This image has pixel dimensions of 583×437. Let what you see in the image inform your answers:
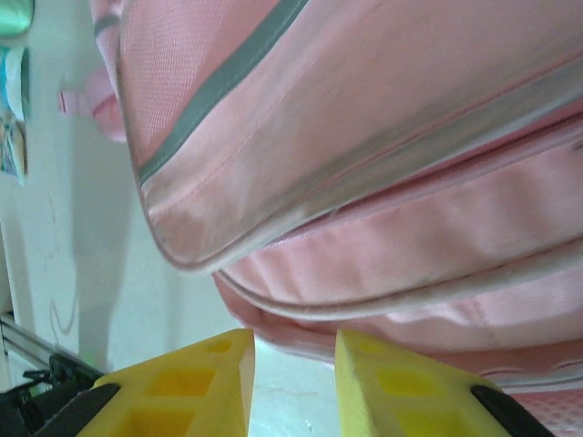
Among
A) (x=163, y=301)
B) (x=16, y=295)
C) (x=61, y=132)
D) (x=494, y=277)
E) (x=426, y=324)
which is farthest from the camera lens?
(x=16, y=295)

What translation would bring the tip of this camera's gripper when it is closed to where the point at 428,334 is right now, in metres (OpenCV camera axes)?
(0.053, 0.012, 0.045)

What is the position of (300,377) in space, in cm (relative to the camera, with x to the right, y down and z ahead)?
(0.8, 12.1, 27.2)

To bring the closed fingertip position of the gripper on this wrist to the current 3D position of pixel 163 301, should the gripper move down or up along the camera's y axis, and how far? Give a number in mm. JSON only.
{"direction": "down", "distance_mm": 50}

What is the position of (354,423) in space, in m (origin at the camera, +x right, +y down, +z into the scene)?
(0.012, 0.039, 0.067)

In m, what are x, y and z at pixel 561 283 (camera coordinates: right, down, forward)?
(0.084, 0.020, 0.110)

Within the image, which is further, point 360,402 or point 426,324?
point 426,324

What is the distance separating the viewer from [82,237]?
0.44m

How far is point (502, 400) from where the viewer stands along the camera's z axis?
0.06m

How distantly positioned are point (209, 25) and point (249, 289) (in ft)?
0.38

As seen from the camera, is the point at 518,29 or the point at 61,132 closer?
the point at 518,29

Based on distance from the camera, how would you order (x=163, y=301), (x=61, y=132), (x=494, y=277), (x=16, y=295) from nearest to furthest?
(x=494, y=277) → (x=163, y=301) → (x=61, y=132) → (x=16, y=295)

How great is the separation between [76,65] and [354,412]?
0.46 meters

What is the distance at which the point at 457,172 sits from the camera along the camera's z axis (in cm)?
10.8

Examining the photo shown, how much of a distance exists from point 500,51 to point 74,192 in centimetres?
46.5

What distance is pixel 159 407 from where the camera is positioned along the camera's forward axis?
0.194ft

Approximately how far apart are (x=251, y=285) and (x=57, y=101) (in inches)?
15.76

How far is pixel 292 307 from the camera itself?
16.1 centimetres

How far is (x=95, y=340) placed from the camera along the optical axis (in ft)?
1.49

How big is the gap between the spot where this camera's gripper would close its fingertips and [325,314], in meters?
0.06

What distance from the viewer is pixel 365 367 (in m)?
0.07

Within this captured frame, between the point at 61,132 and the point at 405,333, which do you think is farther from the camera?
the point at 61,132

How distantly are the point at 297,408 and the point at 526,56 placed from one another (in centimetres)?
27.2

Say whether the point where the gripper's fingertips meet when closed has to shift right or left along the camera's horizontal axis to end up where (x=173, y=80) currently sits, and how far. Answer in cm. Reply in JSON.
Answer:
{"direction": "left", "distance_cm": 5.0}

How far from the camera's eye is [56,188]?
45.9 cm

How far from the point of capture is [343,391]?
0.262 ft

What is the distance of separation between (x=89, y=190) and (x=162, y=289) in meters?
0.16
